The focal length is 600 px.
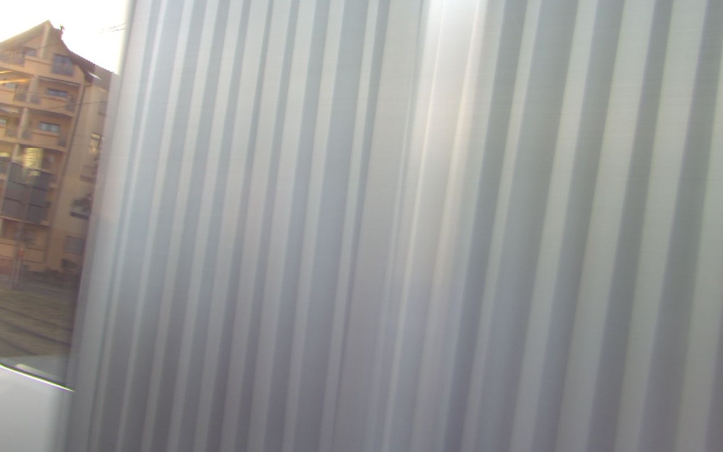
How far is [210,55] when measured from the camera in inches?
50.4

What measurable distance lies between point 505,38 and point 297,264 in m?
0.54

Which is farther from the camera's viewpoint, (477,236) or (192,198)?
(192,198)

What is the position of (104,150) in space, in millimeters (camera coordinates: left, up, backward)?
(525, 149, -1211)

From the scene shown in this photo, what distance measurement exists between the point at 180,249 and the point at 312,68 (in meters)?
0.47

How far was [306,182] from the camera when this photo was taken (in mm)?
1202

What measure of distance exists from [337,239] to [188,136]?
47cm

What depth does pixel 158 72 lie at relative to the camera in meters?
1.22

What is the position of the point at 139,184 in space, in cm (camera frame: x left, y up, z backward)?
(47, 9, -127)

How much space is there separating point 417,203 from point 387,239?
0.10 m

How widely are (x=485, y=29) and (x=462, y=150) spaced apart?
0.71 feet

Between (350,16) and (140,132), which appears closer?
(350,16)

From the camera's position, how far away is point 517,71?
107 centimetres

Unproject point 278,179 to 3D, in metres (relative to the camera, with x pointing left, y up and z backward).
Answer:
(0.19, 0.10, -1.34)

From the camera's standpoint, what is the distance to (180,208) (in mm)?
1259

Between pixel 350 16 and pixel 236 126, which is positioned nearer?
pixel 350 16

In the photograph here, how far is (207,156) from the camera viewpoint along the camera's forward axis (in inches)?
53.0

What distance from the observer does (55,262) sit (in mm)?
1430

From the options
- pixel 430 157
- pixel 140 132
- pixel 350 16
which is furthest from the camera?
pixel 140 132

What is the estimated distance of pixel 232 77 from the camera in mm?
1264

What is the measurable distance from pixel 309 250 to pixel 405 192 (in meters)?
0.28

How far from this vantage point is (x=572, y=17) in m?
1.06

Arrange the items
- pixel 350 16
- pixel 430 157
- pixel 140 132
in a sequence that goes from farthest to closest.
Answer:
pixel 140 132, pixel 350 16, pixel 430 157
